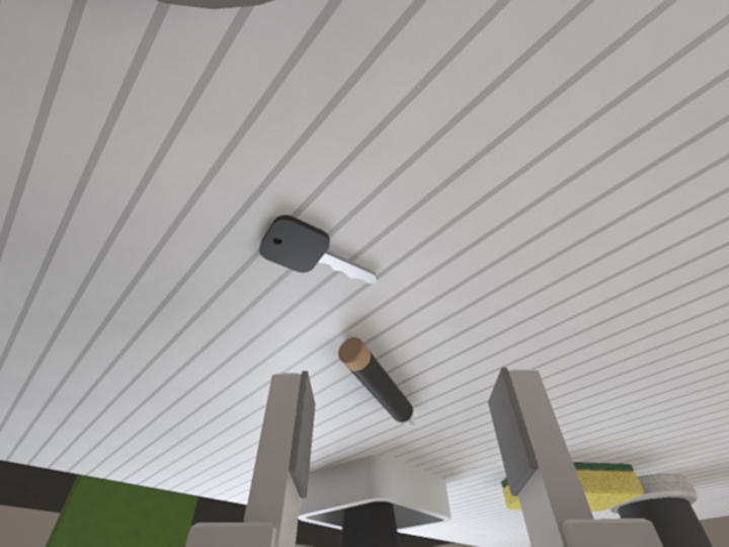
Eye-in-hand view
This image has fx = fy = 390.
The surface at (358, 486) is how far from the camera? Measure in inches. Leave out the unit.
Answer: 13.6
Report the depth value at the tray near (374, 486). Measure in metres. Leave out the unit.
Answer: 0.337
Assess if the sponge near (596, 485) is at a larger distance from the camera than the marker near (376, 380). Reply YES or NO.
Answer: YES
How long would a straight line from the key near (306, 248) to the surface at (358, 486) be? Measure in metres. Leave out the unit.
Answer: 0.272
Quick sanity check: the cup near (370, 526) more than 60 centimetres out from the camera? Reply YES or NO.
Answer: NO
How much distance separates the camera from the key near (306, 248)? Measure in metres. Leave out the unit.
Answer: 0.163
